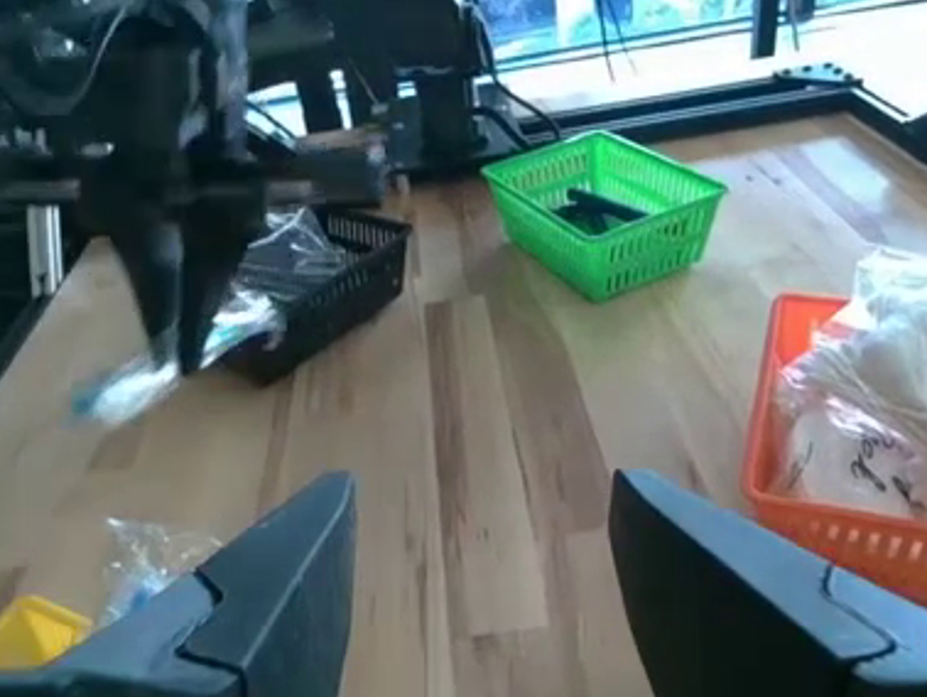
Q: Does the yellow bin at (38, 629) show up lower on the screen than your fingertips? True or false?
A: True.
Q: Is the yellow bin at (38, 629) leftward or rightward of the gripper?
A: Left.
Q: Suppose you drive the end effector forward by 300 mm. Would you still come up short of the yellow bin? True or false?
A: False.
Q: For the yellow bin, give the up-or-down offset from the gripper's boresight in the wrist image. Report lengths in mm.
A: 156 mm down.
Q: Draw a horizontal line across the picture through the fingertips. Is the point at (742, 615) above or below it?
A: Below.
